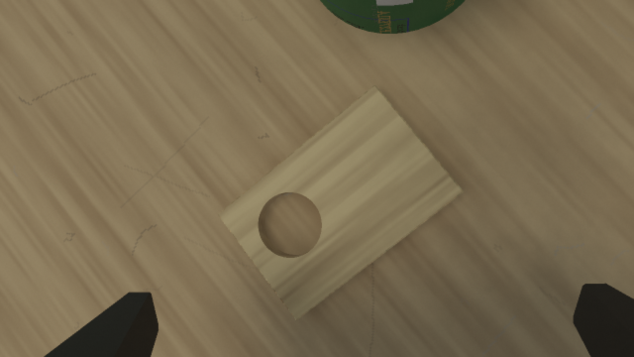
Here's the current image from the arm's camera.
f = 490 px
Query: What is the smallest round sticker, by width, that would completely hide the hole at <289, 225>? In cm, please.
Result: 2.4 centimetres.
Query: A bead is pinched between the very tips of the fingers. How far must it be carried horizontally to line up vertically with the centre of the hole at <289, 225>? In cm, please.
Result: 3.5 centimetres.
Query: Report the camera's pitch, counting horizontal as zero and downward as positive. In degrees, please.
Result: 80°.
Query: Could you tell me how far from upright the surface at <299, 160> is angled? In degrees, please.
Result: 90°.
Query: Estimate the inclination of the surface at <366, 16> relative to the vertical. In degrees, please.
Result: 2°.
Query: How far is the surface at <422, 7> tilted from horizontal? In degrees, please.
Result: 88°.
